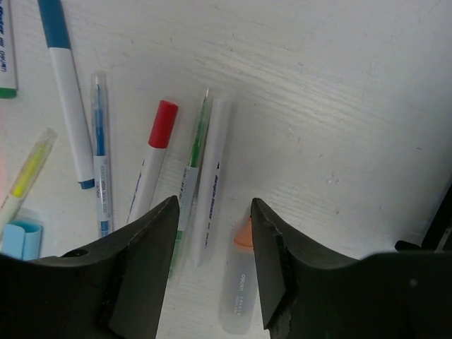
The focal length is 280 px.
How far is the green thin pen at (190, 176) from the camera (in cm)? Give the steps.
True size ≈ 14.1 cm
Opposite edges: (168, 276), (208, 96)
Size in pixels = √((208 − 168)² + (276 − 96)²) = 184 px
Depth = focal length × true size ÷ size in pixels = 280 × 14.1 ÷ 184 = 21.5 cm
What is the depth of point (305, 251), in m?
0.08
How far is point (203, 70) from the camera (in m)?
0.18
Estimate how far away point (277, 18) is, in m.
0.17
